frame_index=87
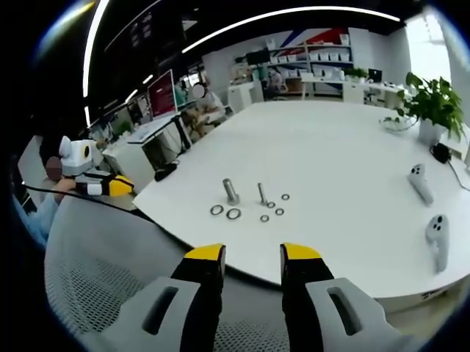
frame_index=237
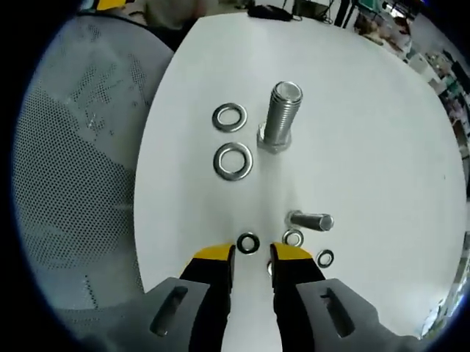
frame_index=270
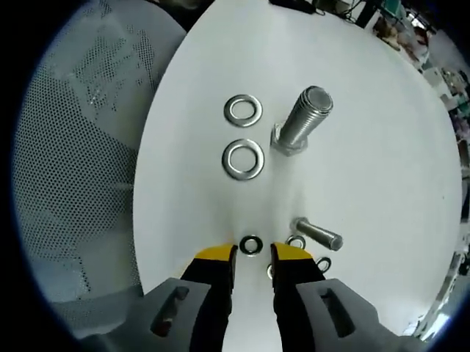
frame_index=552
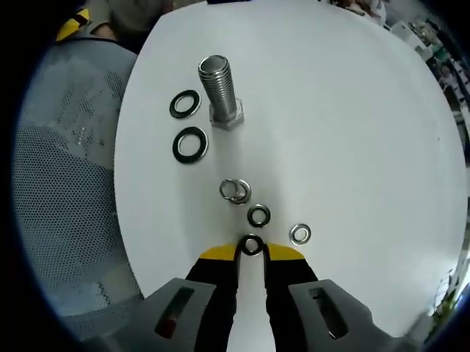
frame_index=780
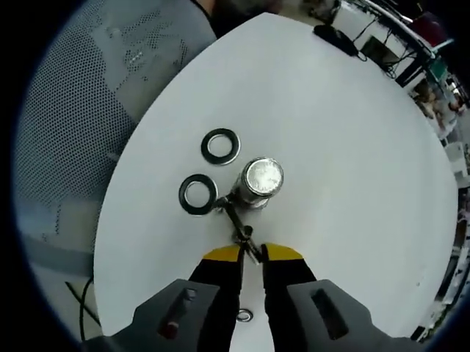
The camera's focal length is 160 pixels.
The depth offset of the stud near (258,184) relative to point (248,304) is -4.5 centimetres.
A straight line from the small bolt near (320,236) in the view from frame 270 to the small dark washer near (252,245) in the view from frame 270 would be 6.5 centimetres long.
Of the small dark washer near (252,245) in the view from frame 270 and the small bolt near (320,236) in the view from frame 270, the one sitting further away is the small dark washer.
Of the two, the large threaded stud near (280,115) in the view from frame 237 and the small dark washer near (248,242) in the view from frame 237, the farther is the small dark washer.
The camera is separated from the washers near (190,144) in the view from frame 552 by 13.8 centimetres.
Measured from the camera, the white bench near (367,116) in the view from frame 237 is 15.4 centimetres away.
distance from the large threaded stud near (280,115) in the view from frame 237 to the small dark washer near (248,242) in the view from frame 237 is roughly 10.5 centimetres
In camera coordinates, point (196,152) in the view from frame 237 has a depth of 14.7 centimetres.
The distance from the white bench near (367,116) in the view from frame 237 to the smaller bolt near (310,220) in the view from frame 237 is 18.6 centimetres.
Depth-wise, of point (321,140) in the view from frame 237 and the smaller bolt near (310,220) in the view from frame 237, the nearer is the smaller bolt near (310,220) in the view from frame 237.
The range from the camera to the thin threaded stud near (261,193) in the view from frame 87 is 33.7 centimetres.
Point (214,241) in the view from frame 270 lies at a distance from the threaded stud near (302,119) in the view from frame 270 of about 11.8 centimetres.
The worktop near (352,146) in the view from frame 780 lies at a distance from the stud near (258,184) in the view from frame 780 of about 15.3 centimetres.
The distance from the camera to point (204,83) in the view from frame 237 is 17.0 centimetres.
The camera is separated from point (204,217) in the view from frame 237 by 13.3 centimetres.
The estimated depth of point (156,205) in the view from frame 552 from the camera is 13.4 centimetres.
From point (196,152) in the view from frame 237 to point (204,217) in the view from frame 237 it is 6.3 centimetres.
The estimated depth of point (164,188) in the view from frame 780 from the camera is 13.3 centimetres.
